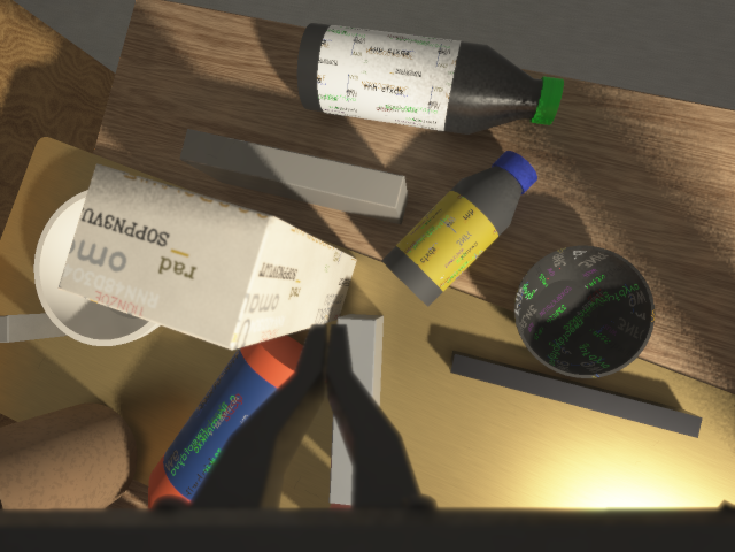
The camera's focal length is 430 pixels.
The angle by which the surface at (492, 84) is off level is 28°.
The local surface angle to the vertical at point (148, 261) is 90°.
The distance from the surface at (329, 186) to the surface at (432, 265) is 9 cm.
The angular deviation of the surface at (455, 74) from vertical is 80°.
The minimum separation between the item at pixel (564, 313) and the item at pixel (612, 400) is 1 cm.
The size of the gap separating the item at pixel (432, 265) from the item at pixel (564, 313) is 3 cm.
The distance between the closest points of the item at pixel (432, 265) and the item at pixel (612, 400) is 4 cm.
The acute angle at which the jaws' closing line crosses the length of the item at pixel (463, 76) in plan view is 12°.
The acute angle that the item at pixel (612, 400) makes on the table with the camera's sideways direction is 14°.
